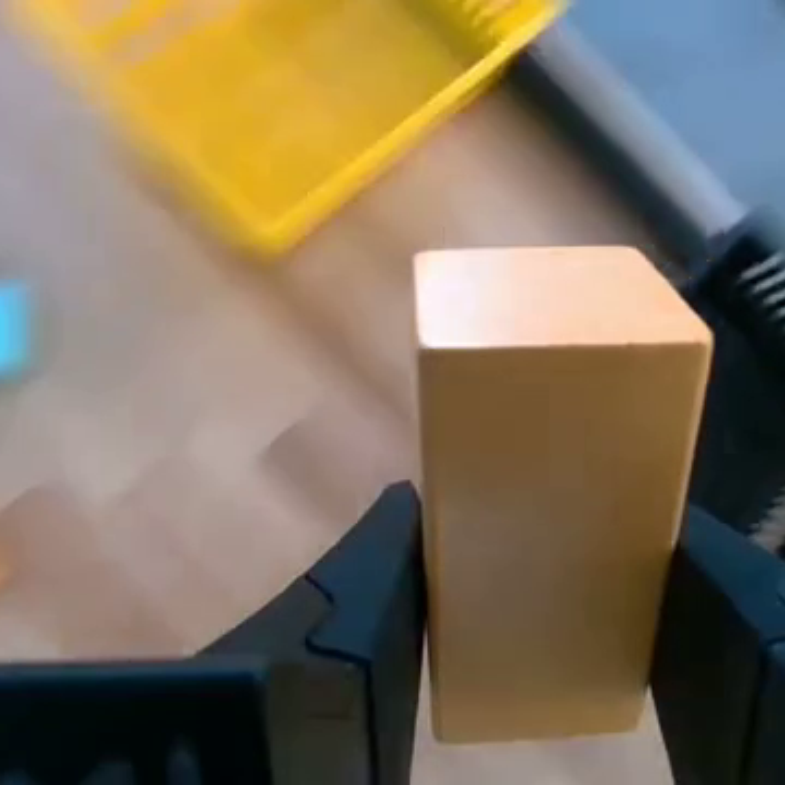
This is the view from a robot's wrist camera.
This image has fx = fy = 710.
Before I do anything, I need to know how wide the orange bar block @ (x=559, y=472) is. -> 1.2 inches.
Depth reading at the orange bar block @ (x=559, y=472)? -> 3.1 inches.
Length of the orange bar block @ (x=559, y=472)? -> 2.6 inches.
